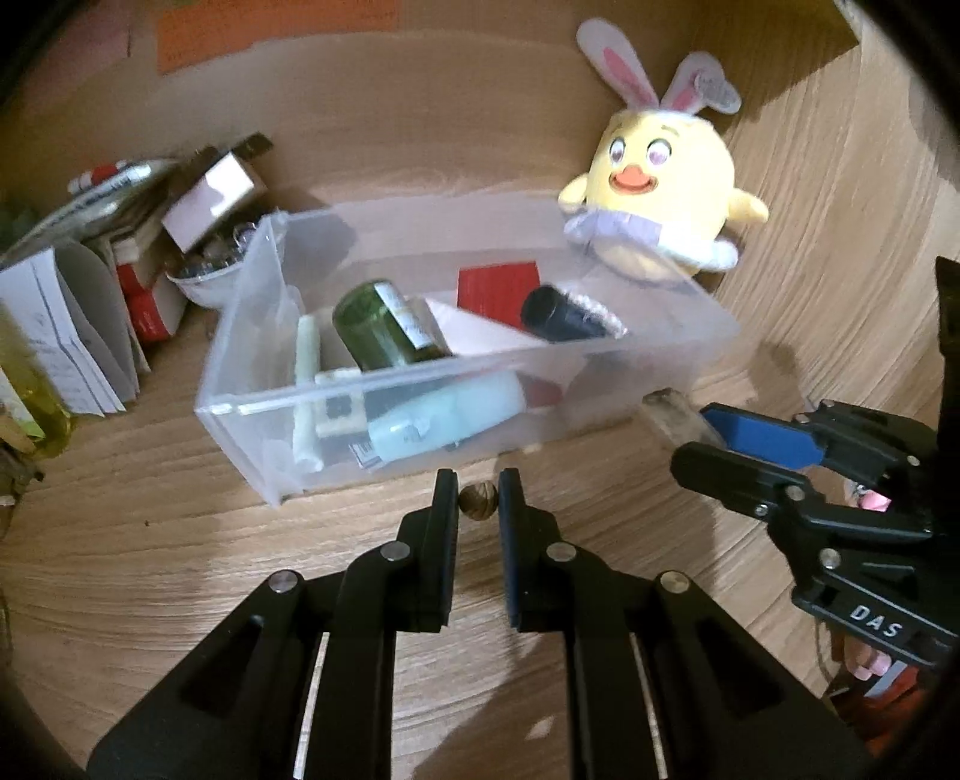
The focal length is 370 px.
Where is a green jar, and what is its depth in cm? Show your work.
Position in the image: (384, 324)
Edges: (354, 358), (413, 312)
Size in the image = sqrt((413 - 354)**2 + (358 - 312)**2) = 75 px
True size ~ 3.7 cm
Depth = focal length * true size / size in the image = 370 * 3.7 / 75 = 18.3 cm
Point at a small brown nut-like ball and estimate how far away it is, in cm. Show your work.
Position in the image: (479, 501)
Edges: (478, 481), (478, 521)
Size in the image = 521 - 481 = 40 px
True size ~ 1.4 cm
Depth = focal length * true size / size in the image = 370 * 1.4 / 40 = 12.9 cm
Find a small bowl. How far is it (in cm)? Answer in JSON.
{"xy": [212, 286], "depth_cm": 20.0}
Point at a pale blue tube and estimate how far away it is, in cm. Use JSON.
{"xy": [444, 414], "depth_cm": 14.5}
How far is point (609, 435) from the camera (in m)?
0.207
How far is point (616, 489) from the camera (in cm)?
18.3
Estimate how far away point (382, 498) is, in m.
0.169
